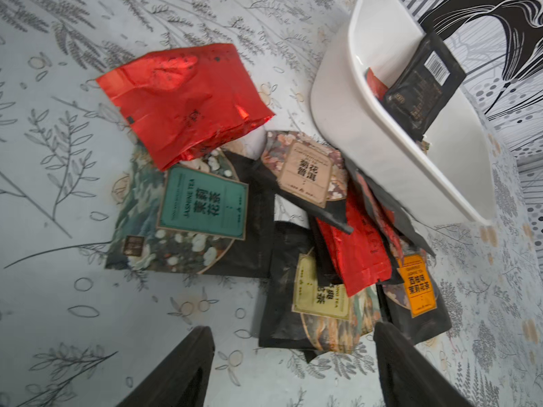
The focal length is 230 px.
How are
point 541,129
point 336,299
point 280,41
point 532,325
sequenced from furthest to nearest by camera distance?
1. point 541,129
2. point 532,325
3. point 280,41
4. point 336,299

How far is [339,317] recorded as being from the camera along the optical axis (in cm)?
16.4

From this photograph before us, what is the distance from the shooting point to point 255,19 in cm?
21.1

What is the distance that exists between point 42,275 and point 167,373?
0.081 m

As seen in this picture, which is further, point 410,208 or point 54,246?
point 410,208

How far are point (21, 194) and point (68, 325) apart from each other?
0.058 metres

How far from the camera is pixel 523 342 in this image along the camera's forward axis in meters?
0.348

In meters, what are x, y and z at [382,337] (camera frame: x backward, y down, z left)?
(-0.078, 0.044, -0.039)

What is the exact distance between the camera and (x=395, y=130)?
16.3 centimetres

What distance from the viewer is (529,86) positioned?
0.485 metres

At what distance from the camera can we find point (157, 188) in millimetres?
133

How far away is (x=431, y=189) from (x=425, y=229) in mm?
93

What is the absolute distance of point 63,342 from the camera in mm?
106

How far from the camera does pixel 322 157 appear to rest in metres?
0.184

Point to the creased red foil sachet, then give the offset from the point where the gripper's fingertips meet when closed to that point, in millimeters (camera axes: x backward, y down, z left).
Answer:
(185, 102), offset (-42, -105, 56)

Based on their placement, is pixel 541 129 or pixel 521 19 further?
pixel 541 129

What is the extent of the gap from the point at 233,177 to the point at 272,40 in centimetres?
14.1

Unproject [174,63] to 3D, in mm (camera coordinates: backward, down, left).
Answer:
(-136, -75, 55)
